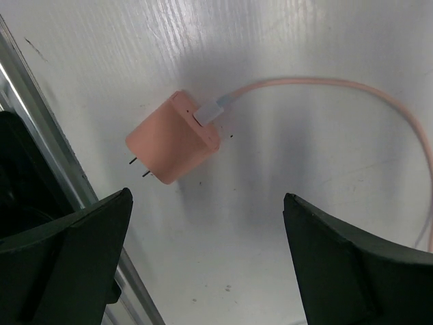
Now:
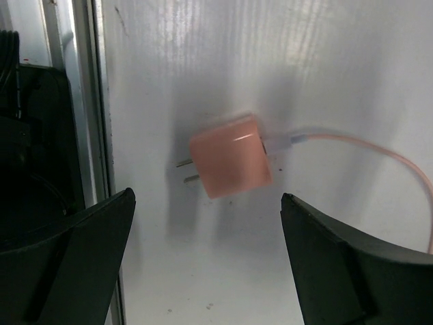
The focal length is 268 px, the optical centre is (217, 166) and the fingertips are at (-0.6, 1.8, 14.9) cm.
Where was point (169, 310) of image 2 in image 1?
[193, 300]
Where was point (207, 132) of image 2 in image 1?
[137, 125]
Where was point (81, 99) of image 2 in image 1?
[37, 131]
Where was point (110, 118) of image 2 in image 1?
[66, 138]
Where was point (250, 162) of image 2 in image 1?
[184, 139]
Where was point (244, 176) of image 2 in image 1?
[182, 154]
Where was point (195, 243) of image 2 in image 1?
[188, 230]
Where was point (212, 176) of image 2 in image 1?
[157, 164]
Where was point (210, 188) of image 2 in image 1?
[161, 175]
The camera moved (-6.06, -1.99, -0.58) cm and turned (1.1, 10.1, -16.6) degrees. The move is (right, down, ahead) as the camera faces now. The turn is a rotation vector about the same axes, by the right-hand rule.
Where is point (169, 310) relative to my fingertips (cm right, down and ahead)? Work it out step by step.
Same point in image 1: (193, 300)
Lens distortion: small
With the camera's turn undone = (193, 300) rotated by (-1.1, -10.1, 16.6) degrees = (103, 293)
Parallax in x = 103 - 169 = -66 px
Pixels from centre = 103 - 217 = -114 px
Depth = (focal length * move right - pixels from centre * move ahead) / parallax = (268 * (-6.06) - (-114) * (-0.58)) / (-66) = (-1624.08 - 66.12) / (-66) = -1690.2 / (-66) = 25.6 cm
Right of the camera: about -4.7 cm
Down from the camera: about 14.0 cm
From the fingertips = (right, down, depth) - fingertips = (-4.7, 14.0, 25.6) - (-0.6, 1.8, 14.9) = (-4.1, 12.2, 10.7) cm
Between the fingers? no
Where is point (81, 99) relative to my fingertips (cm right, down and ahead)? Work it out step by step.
Same point in image 1: (37, 131)
Lens distortion: small
With the camera's turn undone = (37, 131) rotated by (-1.1, -10.1, 16.6) degrees = (-19, 67)
Parallax in x = -19 - 81 = -100 px
Pixels from centre = -19 - 217 = -236 px
Depth = (focal length * move right - pixels from centre * move ahead) / parallax = (268 * (-6.06) - (-236) * (-0.58)) / (-100) = (-1624.08 - 136.88) / (-100) = -1760.96 / (-100) = 17.6 cm
Right of the camera = (x - centre x) * depth / focal length = (81 - 217) * 17.6 / 268 = -8.9 cm
Down from the camera = (y - centre y) * depth / focal length = (99 - 166) * 17.6 / 268 = -4.4 cm
From the fingertips = (right, down, depth) - fingertips = (-8.9, -4.4, 17.6) - (-0.6, 1.8, 14.9) = (-8.3, -6.2, 2.7) cm
Between the fingers? no
